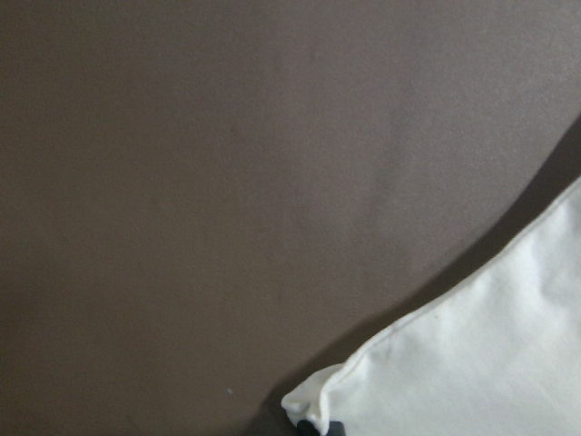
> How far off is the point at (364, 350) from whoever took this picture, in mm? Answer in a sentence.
In this image, the depth of the point at (364, 350) is roughly 161 mm.
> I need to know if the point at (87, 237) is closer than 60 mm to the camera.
No.
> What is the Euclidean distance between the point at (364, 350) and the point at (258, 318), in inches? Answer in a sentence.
The actual distance between the point at (364, 350) and the point at (258, 318) is close to 1.7 in.
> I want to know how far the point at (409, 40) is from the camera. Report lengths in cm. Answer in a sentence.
From the lens, the point at (409, 40) is about 16.2 cm away.
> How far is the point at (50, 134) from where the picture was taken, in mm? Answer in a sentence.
The point at (50, 134) has a depth from the camera of 151 mm.
